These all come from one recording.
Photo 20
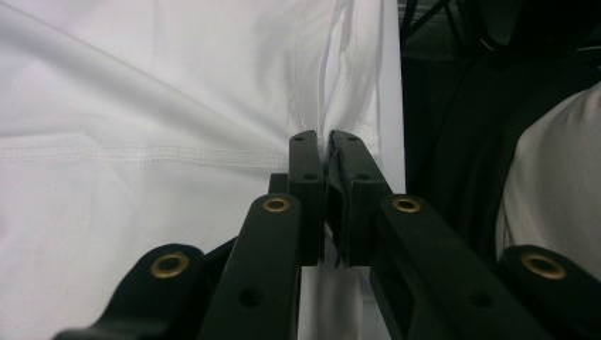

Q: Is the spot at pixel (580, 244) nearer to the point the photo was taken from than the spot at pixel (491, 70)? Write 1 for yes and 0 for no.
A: 1
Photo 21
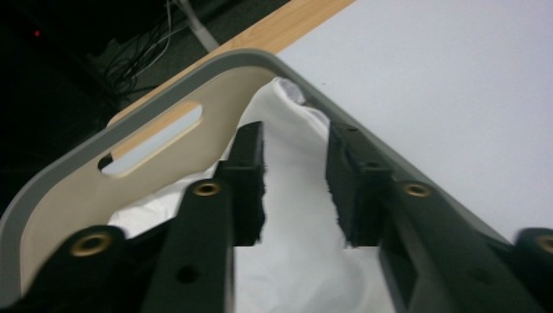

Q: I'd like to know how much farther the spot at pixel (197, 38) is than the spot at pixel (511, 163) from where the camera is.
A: roughly 1.380 m
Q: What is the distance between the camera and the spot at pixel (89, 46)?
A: roughly 1.691 m
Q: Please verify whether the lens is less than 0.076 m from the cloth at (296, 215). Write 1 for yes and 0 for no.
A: 0
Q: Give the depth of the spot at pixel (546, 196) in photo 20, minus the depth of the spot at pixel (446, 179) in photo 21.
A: -0.039 m
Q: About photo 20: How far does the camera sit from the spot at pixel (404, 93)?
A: roughly 0.248 m
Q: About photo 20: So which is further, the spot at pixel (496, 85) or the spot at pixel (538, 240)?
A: the spot at pixel (496, 85)
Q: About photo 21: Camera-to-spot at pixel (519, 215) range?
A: roughly 0.175 m
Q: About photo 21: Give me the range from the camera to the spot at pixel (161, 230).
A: roughly 0.071 m
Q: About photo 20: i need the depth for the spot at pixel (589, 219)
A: roughly 0.137 m
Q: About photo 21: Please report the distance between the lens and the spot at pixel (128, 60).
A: roughly 1.656 m
